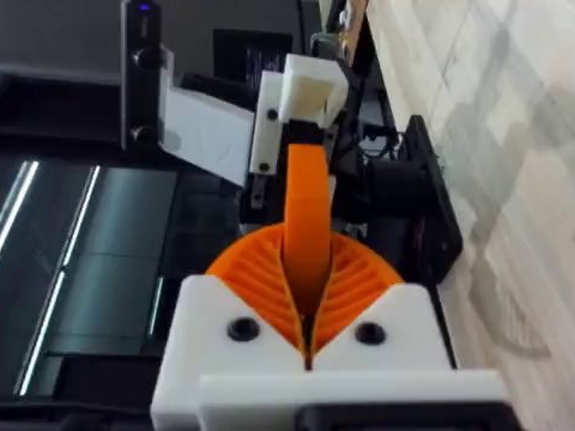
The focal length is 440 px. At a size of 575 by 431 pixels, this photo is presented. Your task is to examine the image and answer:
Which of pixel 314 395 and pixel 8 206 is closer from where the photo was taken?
pixel 314 395

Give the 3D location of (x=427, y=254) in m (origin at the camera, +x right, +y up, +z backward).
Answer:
(0.143, -0.040, -0.447)

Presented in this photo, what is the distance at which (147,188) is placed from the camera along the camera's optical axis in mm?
3794

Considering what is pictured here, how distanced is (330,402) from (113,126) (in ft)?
11.366

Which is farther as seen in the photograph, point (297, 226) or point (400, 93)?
point (400, 93)

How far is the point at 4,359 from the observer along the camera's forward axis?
2709 millimetres

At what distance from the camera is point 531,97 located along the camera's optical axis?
0.304 meters

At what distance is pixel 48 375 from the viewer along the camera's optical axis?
108.85 inches

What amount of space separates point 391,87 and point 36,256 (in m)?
3.129

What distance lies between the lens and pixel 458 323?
390 millimetres

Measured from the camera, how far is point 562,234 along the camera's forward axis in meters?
0.264

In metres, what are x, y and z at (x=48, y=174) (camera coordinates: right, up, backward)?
(-1.809, 0.315, -3.356)

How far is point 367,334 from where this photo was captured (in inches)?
5.32

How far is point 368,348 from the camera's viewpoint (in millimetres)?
129

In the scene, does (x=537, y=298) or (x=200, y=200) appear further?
(x=200, y=200)

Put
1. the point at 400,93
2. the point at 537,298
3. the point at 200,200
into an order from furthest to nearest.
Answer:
the point at 200,200 → the point at 400,93 → the point at 537,298

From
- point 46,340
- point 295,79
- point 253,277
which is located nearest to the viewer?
point 253,277

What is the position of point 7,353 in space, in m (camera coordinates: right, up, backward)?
(-1.712, -0.848, -2.734)

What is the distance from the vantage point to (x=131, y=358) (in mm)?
1736

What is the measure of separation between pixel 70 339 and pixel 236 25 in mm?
2457

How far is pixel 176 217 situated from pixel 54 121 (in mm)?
1147

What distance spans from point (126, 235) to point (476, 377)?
3663 millimetres

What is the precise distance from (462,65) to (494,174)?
131mm
